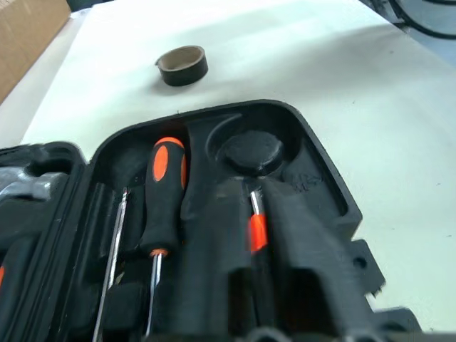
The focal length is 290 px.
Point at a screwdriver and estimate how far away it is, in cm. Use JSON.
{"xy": [167, 167], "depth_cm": 17.1}
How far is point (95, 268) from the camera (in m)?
0.139
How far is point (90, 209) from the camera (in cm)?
16.0
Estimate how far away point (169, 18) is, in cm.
42.0
